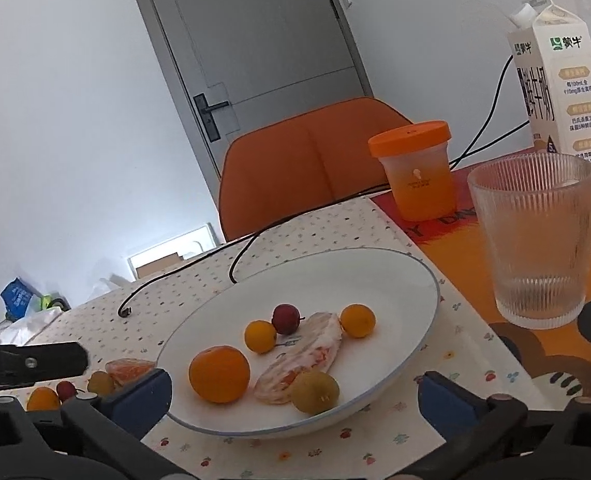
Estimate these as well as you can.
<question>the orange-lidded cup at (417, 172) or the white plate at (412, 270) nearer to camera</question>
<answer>Between the orange-lidded cup at (417, 172) and the white plate at (412, 270), the lens is nearest to the white plate.</answer>
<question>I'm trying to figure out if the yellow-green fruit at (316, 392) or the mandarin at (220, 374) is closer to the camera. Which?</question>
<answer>Looking at the yellow-green fruit at (316, 392) and the mandarin at (220, 374), what sits nearer the lens is the yellow-green fruit.</answer>
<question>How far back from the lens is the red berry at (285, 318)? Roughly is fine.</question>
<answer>From where the picture was taken, the red berry at (285, 318) is about 30 centimetres away.</answer>
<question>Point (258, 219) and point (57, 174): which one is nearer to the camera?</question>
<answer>Between point (258, 219) and point (57, 174), the lens is nearest to point (258, 219).</answer>
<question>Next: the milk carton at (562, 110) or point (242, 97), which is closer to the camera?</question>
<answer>Looking at the milk carton at (562, 110) and point (242, 97), what sits nearer the lens is the milk carton at (562, 110).</answer>
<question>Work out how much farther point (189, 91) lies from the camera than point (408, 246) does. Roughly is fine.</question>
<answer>The camera's distance to point (189, 91) is greater than its distance to point (408, 246) by 128 centimetres.</answer>
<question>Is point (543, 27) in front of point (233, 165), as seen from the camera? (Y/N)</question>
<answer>Y.</answer>
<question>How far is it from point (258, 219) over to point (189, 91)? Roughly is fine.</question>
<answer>The segment joining point (258, 219) and point (189, 91) has a length of 116 centimetres.</answer>
